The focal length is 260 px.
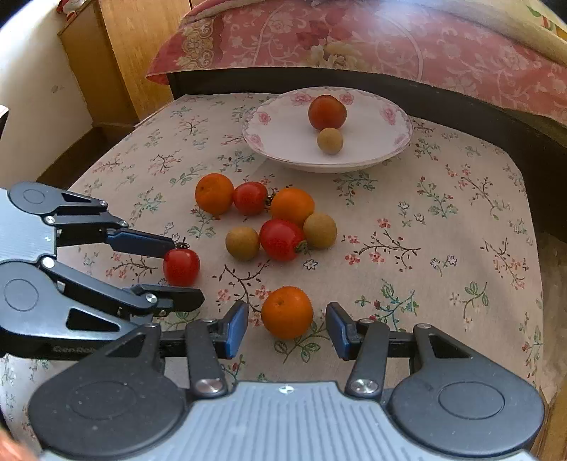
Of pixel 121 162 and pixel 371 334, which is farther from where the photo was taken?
pixel 121 162

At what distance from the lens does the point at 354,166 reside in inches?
8.01

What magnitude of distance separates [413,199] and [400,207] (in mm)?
17

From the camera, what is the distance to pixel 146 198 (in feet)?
0.871

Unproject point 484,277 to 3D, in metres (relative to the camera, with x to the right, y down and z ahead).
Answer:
(0.154, 0.023, 0.161)

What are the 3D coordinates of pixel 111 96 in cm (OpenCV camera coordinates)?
(-61.6, -53.5, 67.8)

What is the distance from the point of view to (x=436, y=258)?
0.589ft

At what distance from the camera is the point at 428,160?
24.8cm

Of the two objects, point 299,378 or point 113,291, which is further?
point 299,378

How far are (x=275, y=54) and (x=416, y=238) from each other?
13.11 inches

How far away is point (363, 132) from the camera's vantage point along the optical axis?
27.5 centimetres

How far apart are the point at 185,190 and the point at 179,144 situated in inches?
4.24

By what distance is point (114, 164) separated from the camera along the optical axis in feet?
1.062

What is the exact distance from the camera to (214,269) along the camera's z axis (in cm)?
20.1

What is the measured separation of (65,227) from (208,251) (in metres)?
0.117

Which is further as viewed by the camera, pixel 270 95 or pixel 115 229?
pixel 270 95

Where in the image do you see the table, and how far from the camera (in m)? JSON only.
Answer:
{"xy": [443, 227], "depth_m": 0.195}

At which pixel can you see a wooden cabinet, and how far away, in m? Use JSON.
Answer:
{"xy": [117, 60], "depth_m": 0.533}

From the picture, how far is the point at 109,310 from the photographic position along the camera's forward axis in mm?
113
